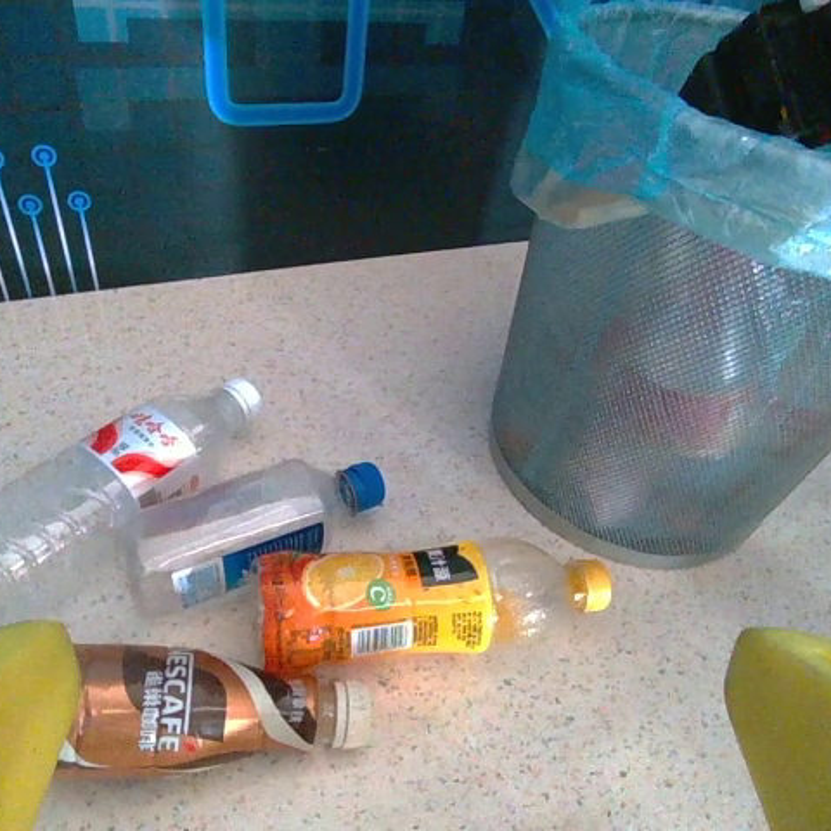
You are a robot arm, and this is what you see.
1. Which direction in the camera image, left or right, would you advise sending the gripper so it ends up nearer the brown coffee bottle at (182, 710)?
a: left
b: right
a
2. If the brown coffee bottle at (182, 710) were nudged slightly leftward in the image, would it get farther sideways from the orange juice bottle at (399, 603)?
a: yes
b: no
a
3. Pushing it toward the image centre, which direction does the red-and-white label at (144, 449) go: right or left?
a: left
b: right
b
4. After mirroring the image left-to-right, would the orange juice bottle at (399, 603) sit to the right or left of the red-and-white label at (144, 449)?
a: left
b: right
a
